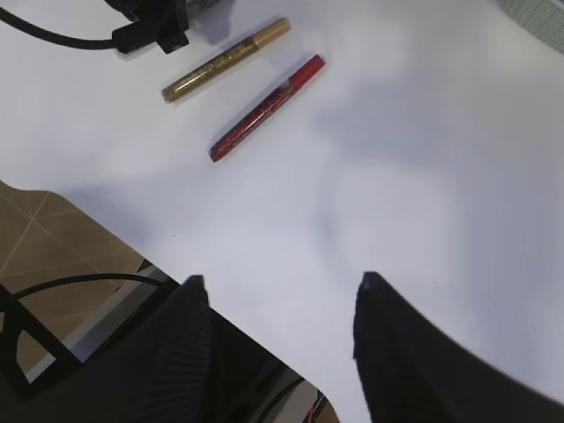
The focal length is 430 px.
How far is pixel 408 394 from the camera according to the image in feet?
0.26

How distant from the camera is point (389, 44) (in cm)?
36.7

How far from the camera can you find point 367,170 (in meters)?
0.37

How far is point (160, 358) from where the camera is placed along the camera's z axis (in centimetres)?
7.8

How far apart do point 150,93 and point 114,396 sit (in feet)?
1.25

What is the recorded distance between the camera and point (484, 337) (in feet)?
1.14

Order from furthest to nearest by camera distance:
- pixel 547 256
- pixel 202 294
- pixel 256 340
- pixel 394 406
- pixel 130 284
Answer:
pixel 130 284
pixel 256 340
pixel 547 256
pixel 202 294
pixel 394 406

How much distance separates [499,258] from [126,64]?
374 mm

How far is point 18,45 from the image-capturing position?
446 mm

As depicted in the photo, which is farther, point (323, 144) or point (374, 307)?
point (323, 144)

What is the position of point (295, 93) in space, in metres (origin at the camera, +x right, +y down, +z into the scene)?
(0.011, -0.090, 0.382)

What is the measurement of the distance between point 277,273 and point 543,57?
278 mm

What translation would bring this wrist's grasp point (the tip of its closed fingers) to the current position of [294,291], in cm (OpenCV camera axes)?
(1.1, 5.9, 25.9)

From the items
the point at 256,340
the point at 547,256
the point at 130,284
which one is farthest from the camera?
the point at 130,284

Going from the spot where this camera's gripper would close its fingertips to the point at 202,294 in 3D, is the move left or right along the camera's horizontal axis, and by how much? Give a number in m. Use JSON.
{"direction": "left", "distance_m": 0.019}

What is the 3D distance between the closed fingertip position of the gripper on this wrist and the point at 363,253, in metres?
0.26

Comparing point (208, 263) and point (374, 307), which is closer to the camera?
point (374, 307)

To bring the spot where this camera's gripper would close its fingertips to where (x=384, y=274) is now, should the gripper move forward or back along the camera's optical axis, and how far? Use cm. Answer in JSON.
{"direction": "forward", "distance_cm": 24.3}

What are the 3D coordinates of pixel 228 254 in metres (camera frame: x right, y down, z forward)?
(-0.050, 0.054, 0.393)

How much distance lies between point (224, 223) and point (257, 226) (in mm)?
32

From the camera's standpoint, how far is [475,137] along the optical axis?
1.154 ft

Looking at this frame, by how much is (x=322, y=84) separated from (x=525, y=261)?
8.61 inches

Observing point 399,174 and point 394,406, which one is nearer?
point 394,406

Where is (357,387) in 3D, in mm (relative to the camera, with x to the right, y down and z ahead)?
(62, 162, 368)

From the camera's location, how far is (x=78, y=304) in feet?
4.16

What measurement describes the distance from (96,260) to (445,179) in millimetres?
1159

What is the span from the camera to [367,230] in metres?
0.37
